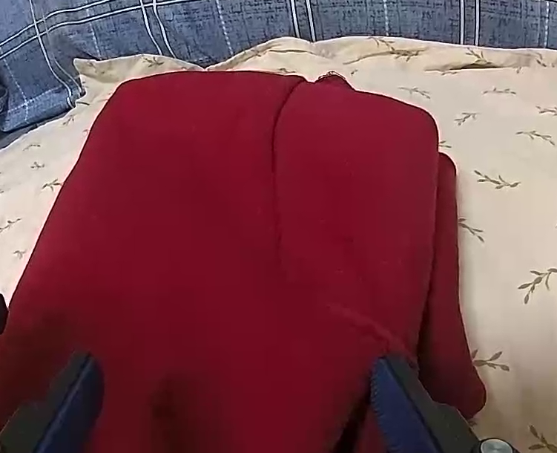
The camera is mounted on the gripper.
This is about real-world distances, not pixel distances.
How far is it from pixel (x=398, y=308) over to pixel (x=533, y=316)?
approximately 82 mm
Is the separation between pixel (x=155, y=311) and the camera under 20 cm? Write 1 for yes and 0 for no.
1
